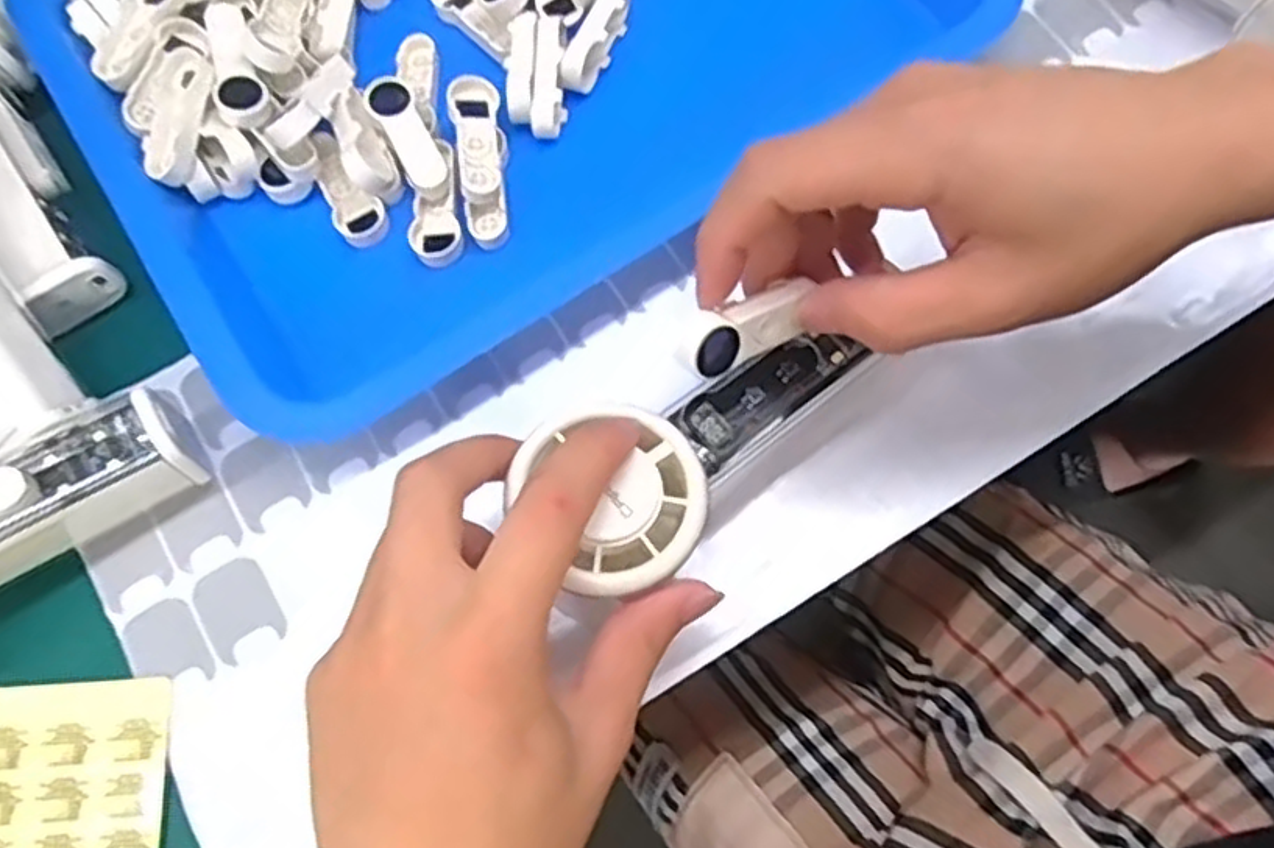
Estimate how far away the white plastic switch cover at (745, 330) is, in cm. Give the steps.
Edge pixels: (680, 356), (812, 288)
Actual span ≈ 4.2 cm
Apparent span = √((812 - 680)² + (356 - 288)²) = 148 px
Focal length ≈ 930 px
Distance from the camera = focal length × actual span / apparent span = 930 × 4.2 / 148 = 26.4 cm
